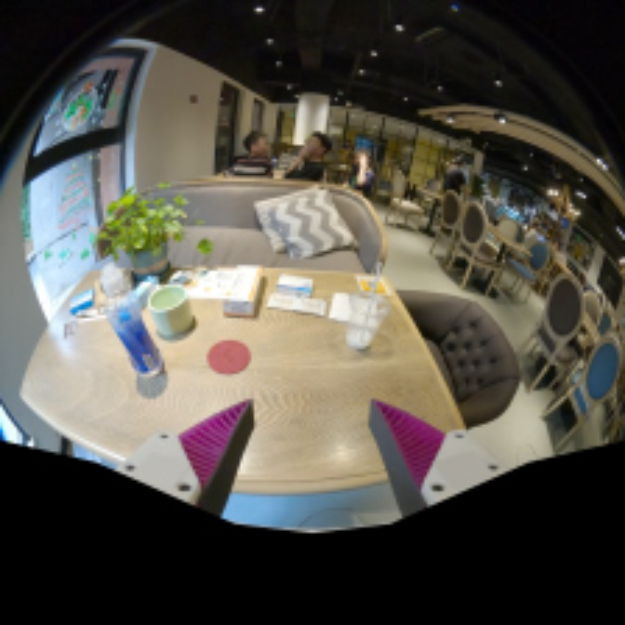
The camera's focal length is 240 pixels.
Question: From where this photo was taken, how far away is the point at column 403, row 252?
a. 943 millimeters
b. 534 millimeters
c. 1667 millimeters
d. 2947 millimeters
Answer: d

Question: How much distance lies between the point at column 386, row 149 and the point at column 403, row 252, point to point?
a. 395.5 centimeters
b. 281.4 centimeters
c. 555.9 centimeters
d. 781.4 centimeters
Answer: a

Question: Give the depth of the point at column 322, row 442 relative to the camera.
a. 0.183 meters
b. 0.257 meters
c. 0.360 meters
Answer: c

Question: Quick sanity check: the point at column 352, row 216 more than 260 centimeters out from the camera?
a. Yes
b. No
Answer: b

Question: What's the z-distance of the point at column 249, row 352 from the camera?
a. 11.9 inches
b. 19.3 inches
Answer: b

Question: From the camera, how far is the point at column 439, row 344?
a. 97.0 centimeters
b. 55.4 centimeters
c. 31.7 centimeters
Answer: a

